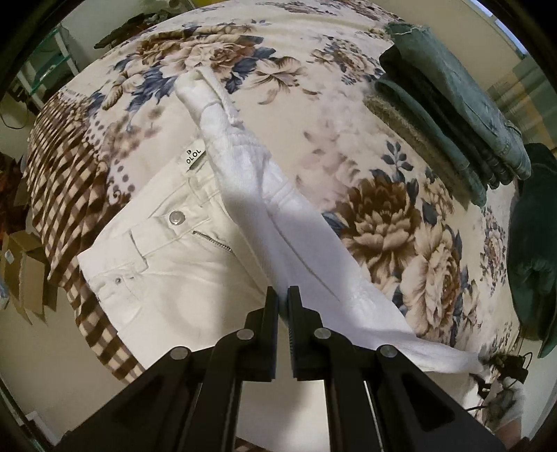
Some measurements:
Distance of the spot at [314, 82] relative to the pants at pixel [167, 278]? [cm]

roughly 37.2 cm

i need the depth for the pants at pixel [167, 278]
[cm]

roughly 18.7 cm

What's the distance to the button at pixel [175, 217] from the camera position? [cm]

roughly 19.9 cm

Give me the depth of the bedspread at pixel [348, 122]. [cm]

roughly 29.4 cm

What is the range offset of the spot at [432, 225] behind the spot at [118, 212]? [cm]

roughly 9.2 cm

